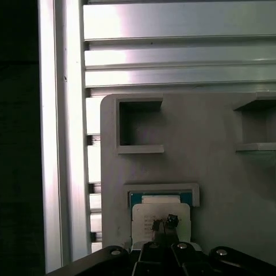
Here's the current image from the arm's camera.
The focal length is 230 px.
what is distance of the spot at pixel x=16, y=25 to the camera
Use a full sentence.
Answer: Measured from the camera, the spot at pixel x=16, y=25 is 1059 millimeters away.
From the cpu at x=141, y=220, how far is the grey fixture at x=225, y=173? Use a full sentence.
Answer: From the cpu at x=141, y=220 to the grey fixture at x=225, y=173 it is 76 millimeters.
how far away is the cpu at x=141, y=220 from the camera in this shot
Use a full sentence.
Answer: The z-distance from the camera to the cpu at x=141, y=220 is 165 millimeters.
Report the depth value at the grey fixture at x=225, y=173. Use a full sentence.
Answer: The grey fixture at x=225, y=173 appears at a camera distance of 180 millimeters.
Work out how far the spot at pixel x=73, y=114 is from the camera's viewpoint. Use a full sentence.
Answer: The distance between the lens and the spot at pixel x=73, y=114 is 193 millimeters.
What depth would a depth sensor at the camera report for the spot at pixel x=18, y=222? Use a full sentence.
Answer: Along the camera's viewing axis, the spot at pixel x=18, y=222 is 1027 millimeters out.
